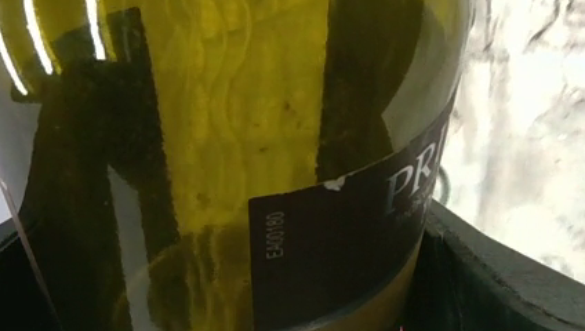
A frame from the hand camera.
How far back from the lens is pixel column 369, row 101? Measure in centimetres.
Approximately 6.8 centimetres.
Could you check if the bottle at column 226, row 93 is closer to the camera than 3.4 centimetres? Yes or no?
No.
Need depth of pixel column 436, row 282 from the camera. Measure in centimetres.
Approximately 10.8 centimetres.
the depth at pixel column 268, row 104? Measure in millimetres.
Approximately 63 millimetres.
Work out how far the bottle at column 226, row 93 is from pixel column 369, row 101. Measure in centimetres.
Approximately 1.6 centimetres.
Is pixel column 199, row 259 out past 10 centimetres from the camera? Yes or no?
No.
